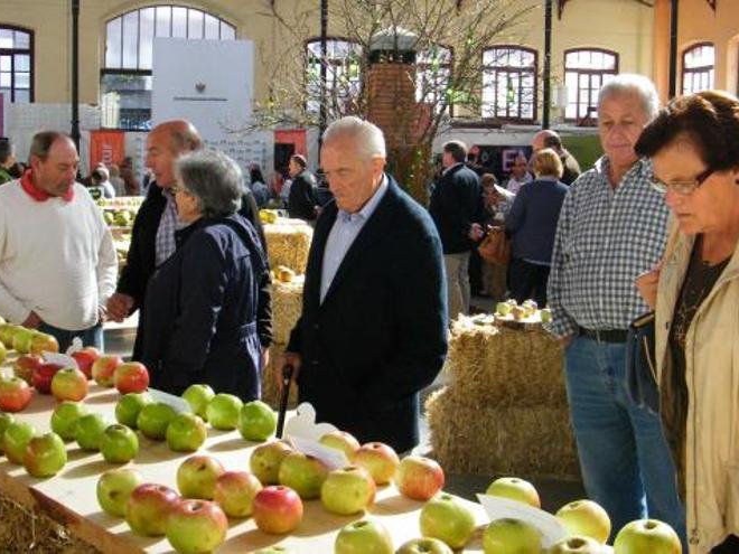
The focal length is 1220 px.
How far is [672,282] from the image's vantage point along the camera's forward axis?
108 inches

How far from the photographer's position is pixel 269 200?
19.9 meters

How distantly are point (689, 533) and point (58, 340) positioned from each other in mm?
3396

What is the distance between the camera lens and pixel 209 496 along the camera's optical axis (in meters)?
2.52

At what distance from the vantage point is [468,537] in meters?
2.27

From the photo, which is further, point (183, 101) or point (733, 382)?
point (183, 101)

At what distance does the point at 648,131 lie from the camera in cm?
258

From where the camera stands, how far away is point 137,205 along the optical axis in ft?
48.7

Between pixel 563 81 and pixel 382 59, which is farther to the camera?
pixel 563 81

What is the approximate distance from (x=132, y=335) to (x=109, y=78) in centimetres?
1876

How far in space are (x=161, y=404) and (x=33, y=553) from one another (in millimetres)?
711

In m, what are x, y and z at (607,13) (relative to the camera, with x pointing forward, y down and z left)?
(31.65, -6.76, -6.11)

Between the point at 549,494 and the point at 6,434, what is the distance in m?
3.81

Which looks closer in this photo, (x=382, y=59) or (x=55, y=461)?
(x=55, y=461)

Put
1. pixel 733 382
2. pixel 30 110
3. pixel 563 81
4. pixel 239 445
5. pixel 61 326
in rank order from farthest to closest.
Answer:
pixel 563 81
pixel 30 110
pixel 61 326
pixel 239 445
pixel 733 382

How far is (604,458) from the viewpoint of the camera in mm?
3812

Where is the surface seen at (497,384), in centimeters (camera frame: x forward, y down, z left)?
(651, 57, -68)

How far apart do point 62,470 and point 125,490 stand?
16.4 inches

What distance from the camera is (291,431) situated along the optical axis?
9.27 ft

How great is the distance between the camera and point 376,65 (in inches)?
429

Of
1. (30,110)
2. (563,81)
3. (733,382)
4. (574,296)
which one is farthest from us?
(563,81)

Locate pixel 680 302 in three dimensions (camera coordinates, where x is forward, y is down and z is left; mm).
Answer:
(2717, 57, -684)

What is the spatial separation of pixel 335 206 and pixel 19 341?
121 cm
